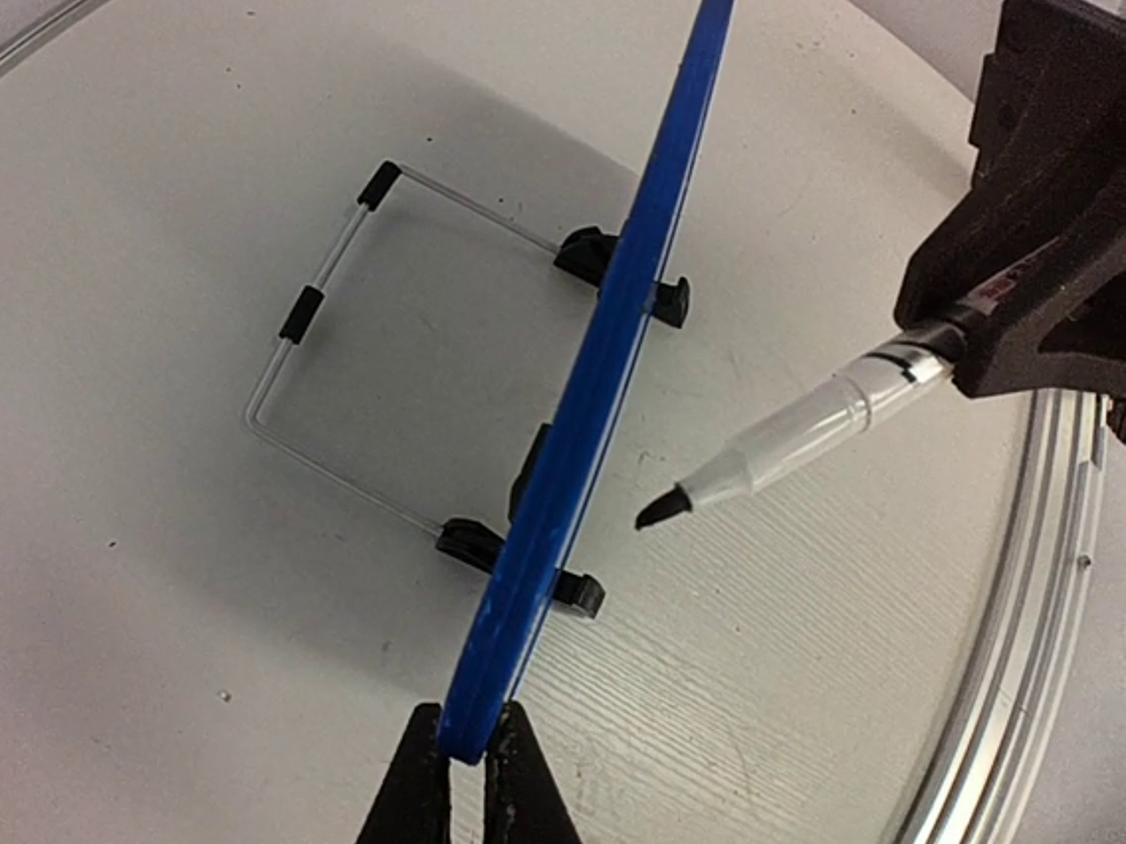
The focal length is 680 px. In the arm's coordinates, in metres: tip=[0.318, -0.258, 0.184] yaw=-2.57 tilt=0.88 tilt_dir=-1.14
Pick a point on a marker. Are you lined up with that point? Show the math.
Marker: pixel (912, 363)
Going straight down, the gripper lands at: (402, 687)
Gap right in the picture ≈ 0.058 m
Gap up in the picture ≈ 0.045 m
Picture right, in the arm's axes = (cos(yaw), sin(yaw)) = (cos(-2.57), sin(-2.57)) = (-0.841, -0.541)
Picture up, in the arm's axes = (-sin(yaw), cos(yaw)) = (0.541, -0.841)
Move = gap right × picture right + gap up × picture up = 0.058 × (-0.841, -0.541) + 0.045 × (0.541, -0.841) = (-0.024, -0.069) m
New position = tip + move = (0.318, -0.258) + (-0.024, -0.069) = (0.294, -0.327) m
Length of the move = √((-0.024)² + (-0.069)²) = 0.073 m
Lined up (within 0.02 m)? 0.073 ≥ 0.02, so no
